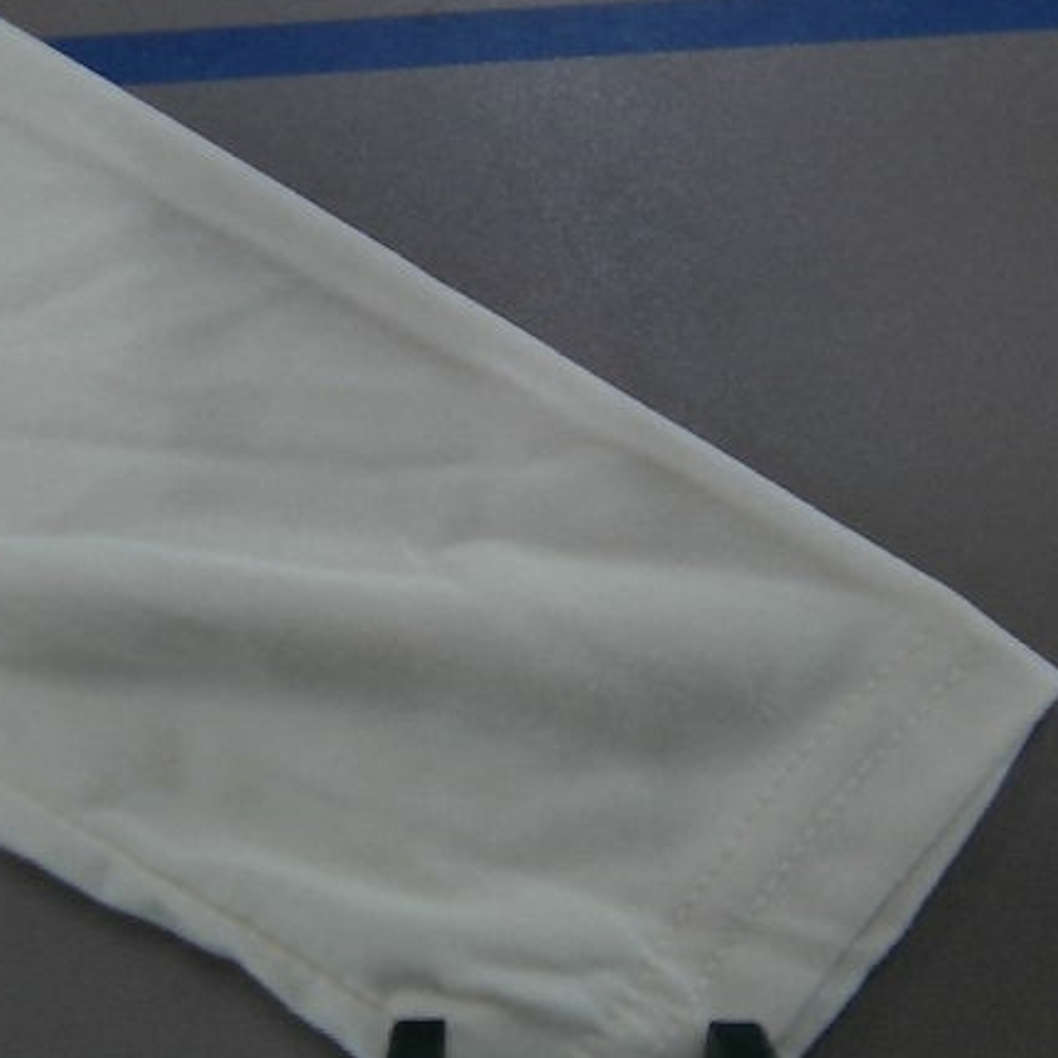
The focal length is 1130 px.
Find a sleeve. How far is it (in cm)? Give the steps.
Position in the image: (141, 521)
Edges: (34, 860), (393, 257)
Size in pixels = sqrt((393 - 34)^2 + (860 - 257)^2) = 702 px
True size ≈ 10.8 cm
Distance = focal length * true size / size in pixels = 1130 * 10.8 / 702 = 17.4 cm
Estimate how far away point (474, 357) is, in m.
0.18
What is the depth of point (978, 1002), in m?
0.16
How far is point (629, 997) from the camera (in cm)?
15.8
